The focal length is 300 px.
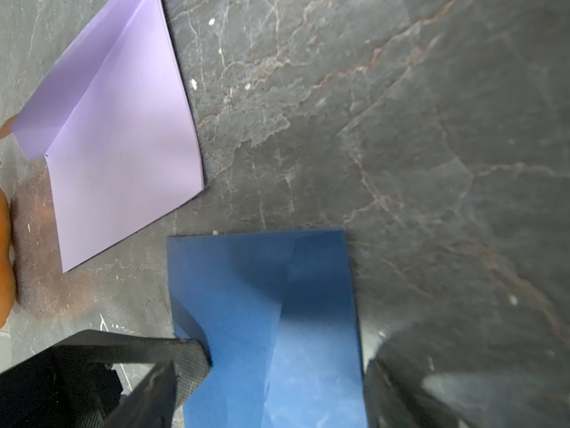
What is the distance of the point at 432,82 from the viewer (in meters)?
0.081

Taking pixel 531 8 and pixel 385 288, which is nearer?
pixel 531 8

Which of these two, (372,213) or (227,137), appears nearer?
(372,213)

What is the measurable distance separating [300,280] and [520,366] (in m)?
0.063

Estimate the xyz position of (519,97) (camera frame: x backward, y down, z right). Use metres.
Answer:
(-0.071, -0.026, 0.055)

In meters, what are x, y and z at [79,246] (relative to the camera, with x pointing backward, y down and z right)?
(-0.240, 0.024, -0.168)

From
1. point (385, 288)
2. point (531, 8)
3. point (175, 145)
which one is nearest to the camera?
point (531, 8)

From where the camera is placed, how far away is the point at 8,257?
0.385m

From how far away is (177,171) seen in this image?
0.499 feet

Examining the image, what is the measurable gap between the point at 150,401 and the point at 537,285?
0.098 m

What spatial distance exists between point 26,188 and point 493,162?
0.425m

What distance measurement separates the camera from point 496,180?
2.95 inches

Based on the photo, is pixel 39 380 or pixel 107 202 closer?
pixel 39 380

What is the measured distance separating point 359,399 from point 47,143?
303mm

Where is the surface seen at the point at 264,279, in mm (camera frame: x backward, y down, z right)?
(-120, 24, -9)

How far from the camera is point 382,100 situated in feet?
0.293

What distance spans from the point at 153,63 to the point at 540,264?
0.179m

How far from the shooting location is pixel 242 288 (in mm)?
128

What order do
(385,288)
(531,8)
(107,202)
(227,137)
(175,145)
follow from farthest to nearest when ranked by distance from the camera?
(107,202), (175,145), (227,137), (385,288), (531,8)

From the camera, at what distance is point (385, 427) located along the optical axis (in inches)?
3.13

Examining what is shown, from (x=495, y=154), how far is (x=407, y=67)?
32 millimetres

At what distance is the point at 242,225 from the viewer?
12.8 cm

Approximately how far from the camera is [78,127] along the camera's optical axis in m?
0.225
